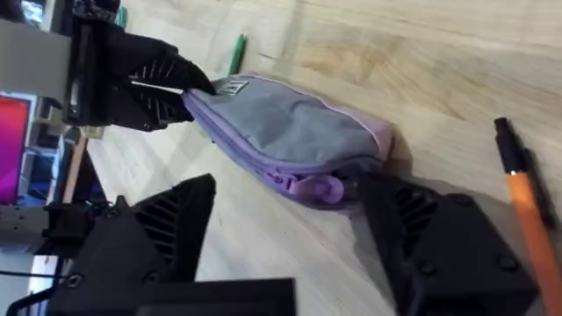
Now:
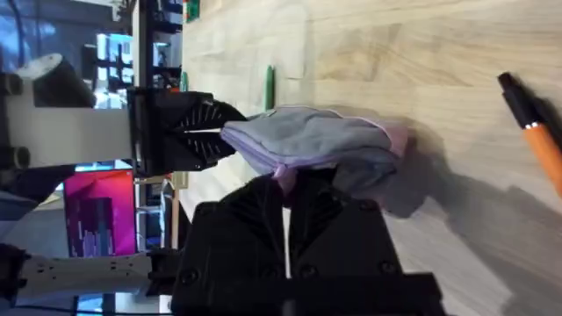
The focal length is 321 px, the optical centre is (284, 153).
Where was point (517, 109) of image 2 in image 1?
[506, 154]
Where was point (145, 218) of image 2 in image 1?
[33, 159]
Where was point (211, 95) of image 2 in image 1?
[176, 49]
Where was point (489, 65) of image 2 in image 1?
[487, 105]
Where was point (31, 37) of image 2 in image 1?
out of view
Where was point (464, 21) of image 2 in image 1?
[472, 56]
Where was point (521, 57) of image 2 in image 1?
[518, 107]
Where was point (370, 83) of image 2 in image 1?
[357, 87]
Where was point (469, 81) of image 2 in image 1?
[463, 114]
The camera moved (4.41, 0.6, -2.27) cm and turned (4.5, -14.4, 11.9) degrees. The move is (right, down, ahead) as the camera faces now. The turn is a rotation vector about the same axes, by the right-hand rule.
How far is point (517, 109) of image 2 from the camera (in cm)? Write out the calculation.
Same point in image 1: (506, 154)
Lens distortion: small
With the camera's turn undone = (506, 154) rotated by (-4.5, 14.4, -11.9) degrees = (649, 116)
Disparity in x = 649 - 517 = 132 px
Pixels from centre = 649 - 284 = 365 px
Depth = (focal length · move right - pixels from centre · move ahead) / disparity = (321 · 4.41 - 365 · (-2.27)) / 132 = (1415.61 - (-828.55)) / 132 = 2244.16 / 132 = 17.0 cm
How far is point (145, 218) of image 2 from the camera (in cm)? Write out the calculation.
Same point in image 1: (33, 159)
Lens distortion: small
With the camera's turn undone = (33, 159) rotated by (-4.5, 14.4, -11.9) degrees = (149, 219)
Disparity in x = 149 - 145 = 4 px, too small to triangulate
Depth ≈ 241.5 cm
